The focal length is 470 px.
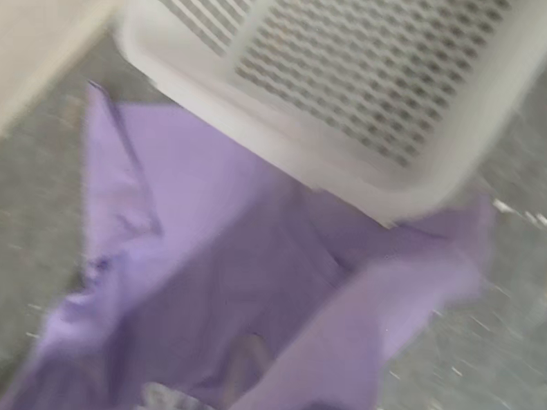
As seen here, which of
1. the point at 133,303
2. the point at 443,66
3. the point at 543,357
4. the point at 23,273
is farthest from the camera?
the point at 23,273

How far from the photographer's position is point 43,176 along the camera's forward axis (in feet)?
1.581

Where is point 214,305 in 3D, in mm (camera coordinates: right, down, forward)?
(-52, 78, 385)

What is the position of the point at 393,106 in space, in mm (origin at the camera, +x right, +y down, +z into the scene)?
(88, -70, 363)

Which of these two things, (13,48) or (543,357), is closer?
(543,357)

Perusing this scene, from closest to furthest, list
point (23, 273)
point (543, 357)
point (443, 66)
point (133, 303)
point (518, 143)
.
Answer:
point (543, 357) < point (518, 143) < point (443, 66) < point (133, 303) < point (23, 273)

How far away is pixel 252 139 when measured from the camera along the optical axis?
11.22 inches

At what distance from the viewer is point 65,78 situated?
1.639 ft

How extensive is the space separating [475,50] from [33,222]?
438 mm

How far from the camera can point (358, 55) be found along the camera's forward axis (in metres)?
0.381

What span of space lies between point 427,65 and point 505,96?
5.00 inches

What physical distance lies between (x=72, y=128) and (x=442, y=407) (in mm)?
416

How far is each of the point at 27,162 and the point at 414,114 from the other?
0.404 m

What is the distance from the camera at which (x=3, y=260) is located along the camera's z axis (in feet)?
1.577

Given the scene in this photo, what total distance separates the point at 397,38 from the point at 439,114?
0.068 metres

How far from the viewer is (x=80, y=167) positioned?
466 millimetres

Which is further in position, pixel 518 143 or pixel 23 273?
pixel 23 273

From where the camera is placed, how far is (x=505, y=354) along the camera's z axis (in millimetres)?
310

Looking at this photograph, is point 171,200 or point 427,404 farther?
point 171,200

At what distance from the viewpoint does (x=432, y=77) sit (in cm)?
35.6

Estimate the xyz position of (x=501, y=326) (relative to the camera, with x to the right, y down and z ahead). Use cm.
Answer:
(14.2, 7.3, 31.4)

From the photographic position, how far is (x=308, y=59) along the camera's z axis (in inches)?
15.63

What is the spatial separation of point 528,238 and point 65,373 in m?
0.397
